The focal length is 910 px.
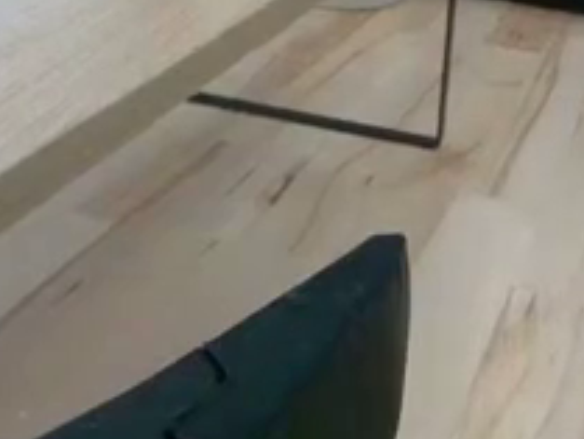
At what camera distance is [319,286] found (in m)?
0.093

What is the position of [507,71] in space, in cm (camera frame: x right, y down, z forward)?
(14.4, -9.9, 59.6)

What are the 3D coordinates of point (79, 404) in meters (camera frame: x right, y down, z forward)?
(-0.068, 0.061, 0.338)

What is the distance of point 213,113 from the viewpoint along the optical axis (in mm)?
530

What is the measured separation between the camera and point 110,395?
1.121ft

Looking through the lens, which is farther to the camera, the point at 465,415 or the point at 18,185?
the point at 465,415

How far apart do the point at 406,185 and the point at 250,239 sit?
8.9 cm

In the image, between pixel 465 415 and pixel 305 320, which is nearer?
pixel 305 320

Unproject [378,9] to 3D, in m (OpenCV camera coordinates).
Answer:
(0.066, -0.161, 0.691)

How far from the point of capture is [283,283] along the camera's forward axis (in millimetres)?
395

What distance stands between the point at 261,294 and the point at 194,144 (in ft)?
0.454

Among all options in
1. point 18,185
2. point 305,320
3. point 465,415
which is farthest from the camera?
point 465,415

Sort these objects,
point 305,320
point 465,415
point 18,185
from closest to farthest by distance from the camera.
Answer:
point 305,320 < point 18,185 < point 465,415

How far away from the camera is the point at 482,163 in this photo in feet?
1.590

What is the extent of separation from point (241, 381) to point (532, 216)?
0.382 meters

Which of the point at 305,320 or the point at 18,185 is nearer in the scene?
the point at 305,320

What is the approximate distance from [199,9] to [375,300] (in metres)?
0.171

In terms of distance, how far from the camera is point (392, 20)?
0.667 m

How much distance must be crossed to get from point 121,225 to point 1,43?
0.709 feet

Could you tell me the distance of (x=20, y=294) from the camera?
0.391 meters

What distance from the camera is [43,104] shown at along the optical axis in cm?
19.5

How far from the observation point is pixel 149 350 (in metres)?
0.361

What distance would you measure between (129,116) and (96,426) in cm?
14.0
